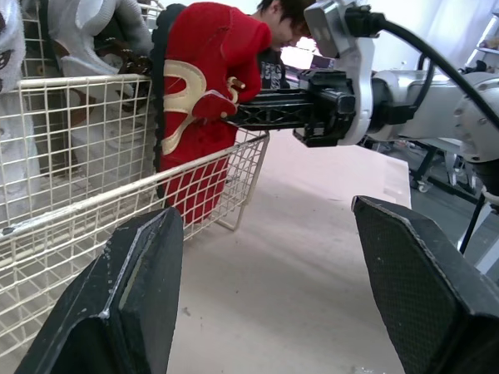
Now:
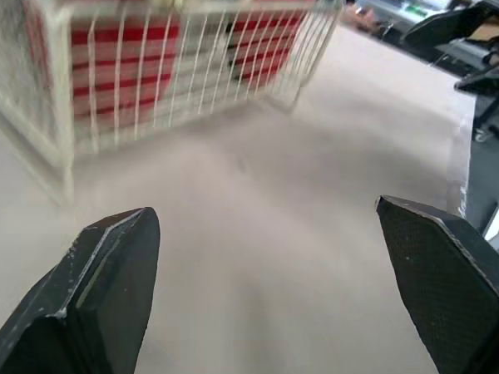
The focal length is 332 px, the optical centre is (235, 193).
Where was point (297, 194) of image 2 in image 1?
[246, 340]
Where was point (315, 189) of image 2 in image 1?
[265, 327]
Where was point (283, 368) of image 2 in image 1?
out of view
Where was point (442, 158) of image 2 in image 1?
hidden
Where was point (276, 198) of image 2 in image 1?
[224, 350]
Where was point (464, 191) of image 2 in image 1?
hidden
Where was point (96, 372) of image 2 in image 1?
on the gripper
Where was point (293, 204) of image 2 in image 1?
[242, 355]
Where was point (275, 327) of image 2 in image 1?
out of view
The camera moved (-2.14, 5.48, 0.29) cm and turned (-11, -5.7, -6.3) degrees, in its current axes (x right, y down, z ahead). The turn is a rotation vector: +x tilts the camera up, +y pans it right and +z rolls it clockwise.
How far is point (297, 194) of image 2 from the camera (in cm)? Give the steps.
In image 1: (246, 340)
Lens distortion: small
With the camera's turn undone = (246, 340) rotated by (11, 5.7, 6.3) degrees = (266, 272)
Disparity in y = 272 - 194 = 78 px
Pixels from centre = 272 - 193 = 79 px
Depth = (focal length * move down - pixels from centre * move ahead) / disparity = (332 * 5.48 - 79 * 0.29) / 78 = (1819.36 - 22.91) / 78 = 1796.45 / 78 = 23.0 cm
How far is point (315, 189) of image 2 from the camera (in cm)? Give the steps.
In image 1: (265, 327)
Lens distortion: small
With the camera's turn undone = (265, 327) rotated by (11, 5.7, 6.3) degrees = (285, 263)
Disparity in y = 263 - 189 = 74 px
Pixels from centre = 263 - 193 = 70 px
Depth = (focal length * move down - pixels from centre * move ahead) / disparity = (332 * 5.48 - 70 * 0.29) / 74 = (1819.36 - 20.3) / 74 = 1799.06 / 74 = 24.3 cm
